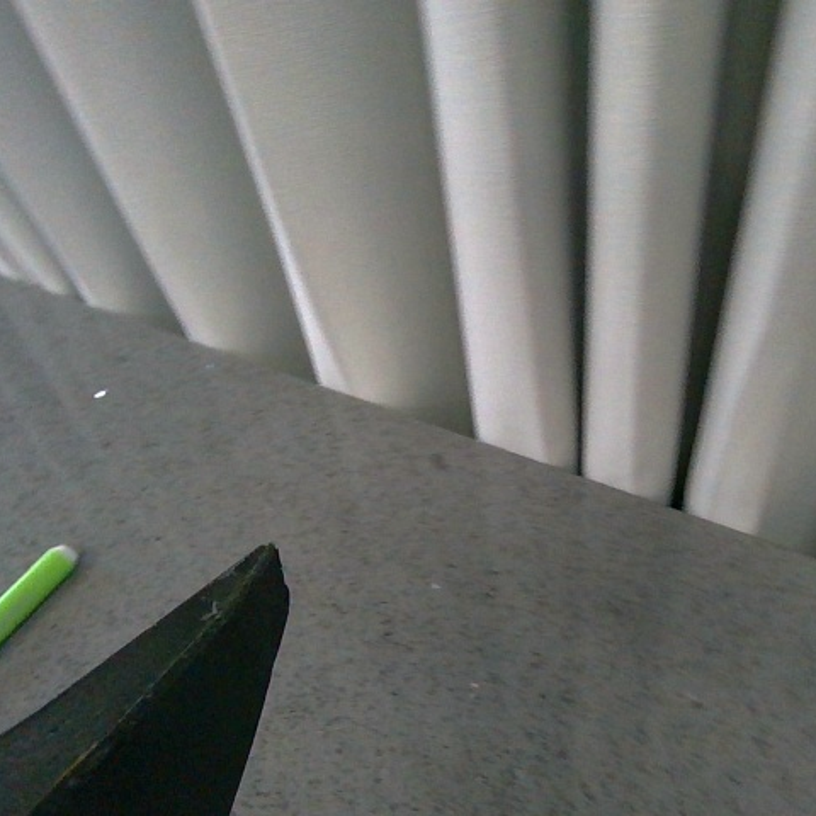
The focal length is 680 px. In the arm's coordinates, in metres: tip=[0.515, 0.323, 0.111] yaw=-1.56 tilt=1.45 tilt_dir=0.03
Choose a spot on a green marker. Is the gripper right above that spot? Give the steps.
Green marker: at (21, 599)
Going straight down, the gripper lands: below the image
Gap right in the image ≈ -0.275 m
Gap up in the image ≈ 0.151 m
Image right, in the arm's axes = (cos(yaw), sin(yaw)) = (cos(-1.56), sin(-1.56)) = (0.011, -1.000)
Image up, in the arm's axes = (-sin(yaw), cos(yaw)) = (1.000, 0.011)
Move = gap right * image right + gap up * image up = -0.275 * (0.011, -1.000) + 0.151 * (1.000, 0.011) = (0.148, 0.277) m
Goal = tip + move = (0.515, 0.323) + (0.148, 0.277) = (0.663, 0.600) m
Distance to move = sqrt(0.148^2 + 0.277^2) = 0.314 m
Lined up (within 0.02 m)? 0.314 >= 0.02, so no
